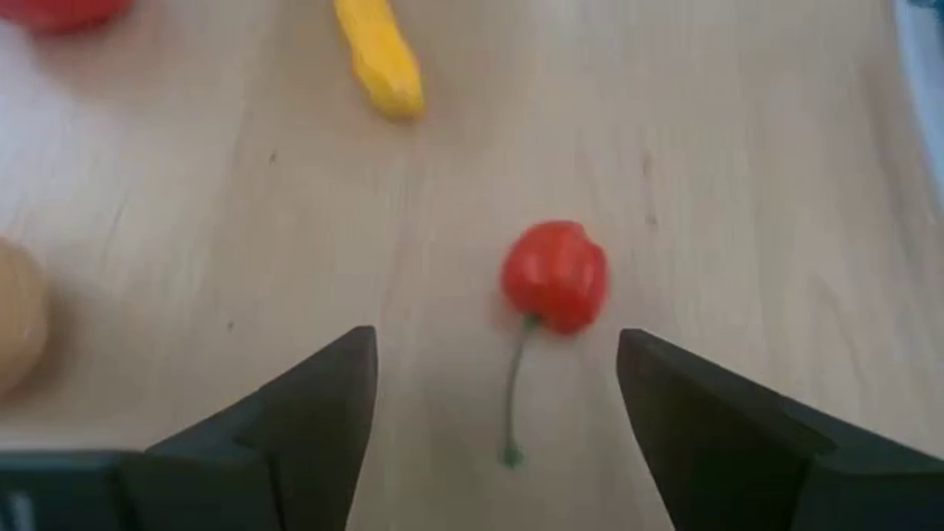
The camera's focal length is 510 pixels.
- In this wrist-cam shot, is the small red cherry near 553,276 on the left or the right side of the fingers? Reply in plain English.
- With respect to the fingers, the small red cherry near 553,276 is located on the right.
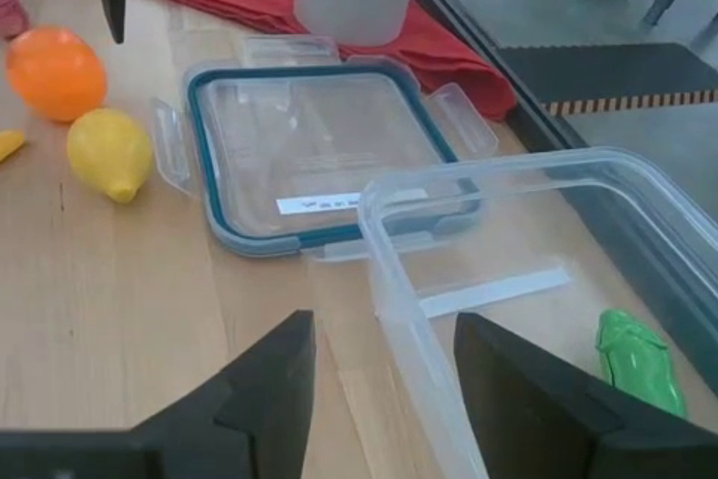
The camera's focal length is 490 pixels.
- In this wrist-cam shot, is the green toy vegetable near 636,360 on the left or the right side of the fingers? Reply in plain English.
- With respect to the fingers, the green toy vegetable near 636,360 is located on the right.
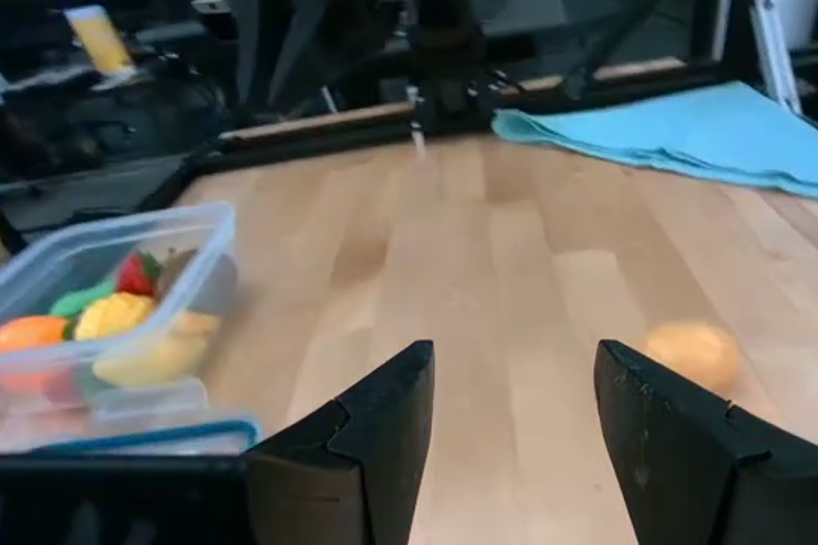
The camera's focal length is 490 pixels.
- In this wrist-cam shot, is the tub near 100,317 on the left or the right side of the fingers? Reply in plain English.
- With respect to the fingers, the tub near 100,317 is located on the left.
